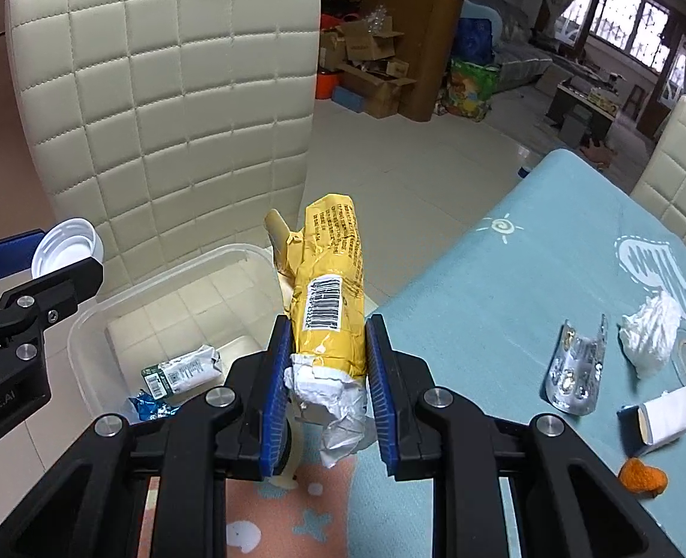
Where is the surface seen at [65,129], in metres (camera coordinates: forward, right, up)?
(0.277, -0.285, 0.146)

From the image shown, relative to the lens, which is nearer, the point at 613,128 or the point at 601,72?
the point at 613,128

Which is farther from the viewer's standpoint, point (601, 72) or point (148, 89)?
point (601, 72)

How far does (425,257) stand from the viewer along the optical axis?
4.504 feet

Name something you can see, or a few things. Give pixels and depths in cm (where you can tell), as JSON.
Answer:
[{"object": "teal table", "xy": [510, 300], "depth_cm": 25.4}, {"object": "orange scrap", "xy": [643, 477]}, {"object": "bin", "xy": [90, 330], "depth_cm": 34.6}, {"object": "clear blister pack", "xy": [579, 366]}, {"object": "yellow snack wrapper", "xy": [330, 288], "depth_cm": 11.7}, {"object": "white box", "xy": [669, 417]}]

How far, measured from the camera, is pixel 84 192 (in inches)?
13.30

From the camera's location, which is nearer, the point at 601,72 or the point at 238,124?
the point at 238,124

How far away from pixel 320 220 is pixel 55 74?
334mm

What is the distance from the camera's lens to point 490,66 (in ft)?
6.907

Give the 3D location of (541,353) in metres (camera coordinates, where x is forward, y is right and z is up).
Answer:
(0.227, 0.137, -0.054)

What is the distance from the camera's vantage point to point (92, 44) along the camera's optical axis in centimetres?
24.8

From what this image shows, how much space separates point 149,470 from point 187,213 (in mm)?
473

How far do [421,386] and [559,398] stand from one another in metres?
0.175

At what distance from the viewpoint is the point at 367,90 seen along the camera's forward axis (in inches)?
77.29

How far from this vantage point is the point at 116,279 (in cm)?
45.6

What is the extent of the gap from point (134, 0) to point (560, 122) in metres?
3.255

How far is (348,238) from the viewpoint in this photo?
0.441 feet

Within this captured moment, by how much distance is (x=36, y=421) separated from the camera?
67.0cm
